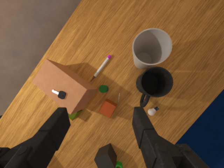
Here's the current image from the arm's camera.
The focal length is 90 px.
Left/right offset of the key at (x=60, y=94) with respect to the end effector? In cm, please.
From here, 13.0 centimetres to the left.

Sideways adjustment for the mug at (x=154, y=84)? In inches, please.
6.0 inches to the right.

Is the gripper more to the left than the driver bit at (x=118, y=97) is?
Yes

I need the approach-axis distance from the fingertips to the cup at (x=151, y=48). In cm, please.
Roughly 19.5 centimetres.

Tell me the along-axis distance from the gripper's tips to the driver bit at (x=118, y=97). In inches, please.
That'd be 7.0 inches.

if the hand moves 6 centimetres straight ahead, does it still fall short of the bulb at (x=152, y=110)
Yes

